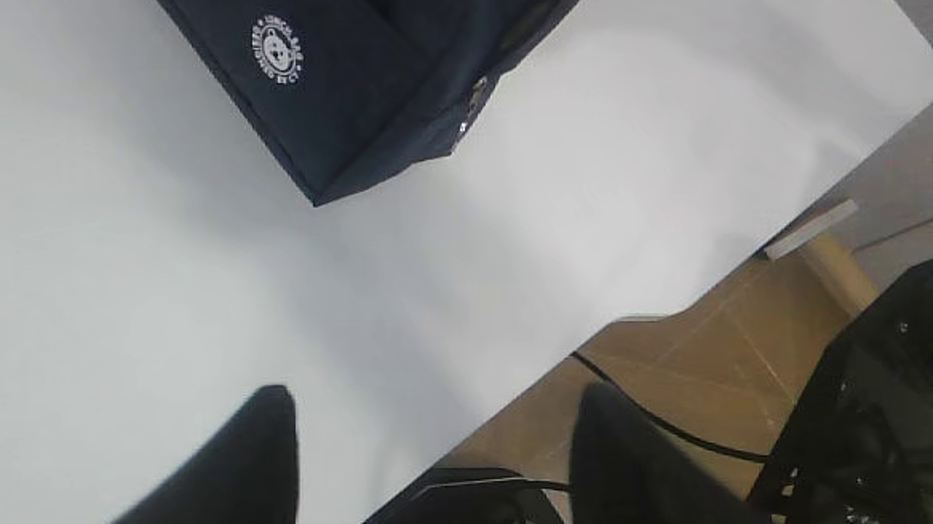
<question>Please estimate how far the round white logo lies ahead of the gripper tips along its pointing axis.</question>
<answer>334 millimetres.</answer>
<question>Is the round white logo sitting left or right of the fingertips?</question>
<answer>Left.</answer>
